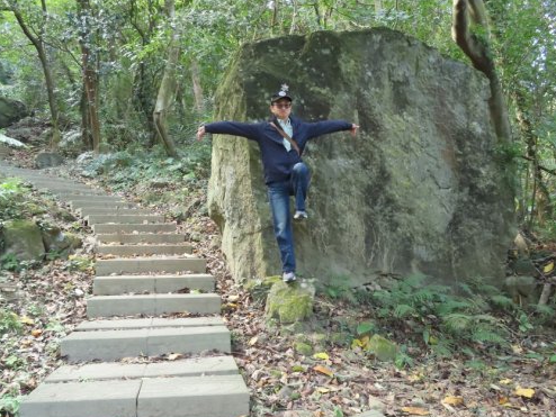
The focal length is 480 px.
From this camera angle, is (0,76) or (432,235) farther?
(0,76)

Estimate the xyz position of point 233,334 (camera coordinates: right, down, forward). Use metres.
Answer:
(-0.48, 1.36, 5.10)

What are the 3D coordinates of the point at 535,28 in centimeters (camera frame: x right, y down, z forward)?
(443, -311, 842)

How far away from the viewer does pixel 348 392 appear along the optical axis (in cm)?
411

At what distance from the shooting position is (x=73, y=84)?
1701 cm

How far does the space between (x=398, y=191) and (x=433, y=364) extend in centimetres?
262

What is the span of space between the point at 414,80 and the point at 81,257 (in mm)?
5596

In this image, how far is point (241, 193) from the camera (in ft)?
20.6

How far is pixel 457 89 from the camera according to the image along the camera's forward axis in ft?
24.8

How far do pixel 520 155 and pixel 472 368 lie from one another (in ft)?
13.3

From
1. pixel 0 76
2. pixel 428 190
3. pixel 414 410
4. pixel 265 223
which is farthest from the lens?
pixel 0 76

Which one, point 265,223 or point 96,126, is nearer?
point 265,223

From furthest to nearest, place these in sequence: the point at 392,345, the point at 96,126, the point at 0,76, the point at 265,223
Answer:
1. the point at 0,76
2. the point at 96,126
3. the point at 265,223
4. the point at 392,345

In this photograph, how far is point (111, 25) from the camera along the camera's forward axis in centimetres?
1363

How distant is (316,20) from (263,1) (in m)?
1.26

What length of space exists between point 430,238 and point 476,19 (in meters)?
3.97

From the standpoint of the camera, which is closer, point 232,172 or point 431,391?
point 431,391

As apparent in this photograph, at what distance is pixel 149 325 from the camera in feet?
16.7

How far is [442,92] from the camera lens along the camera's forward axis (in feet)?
24.4

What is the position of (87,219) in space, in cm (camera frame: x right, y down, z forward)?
(-340, 20, 834)

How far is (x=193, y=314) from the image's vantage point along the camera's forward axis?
5.51 m

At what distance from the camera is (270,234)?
5954 mm

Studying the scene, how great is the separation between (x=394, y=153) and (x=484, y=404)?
363 centimetres
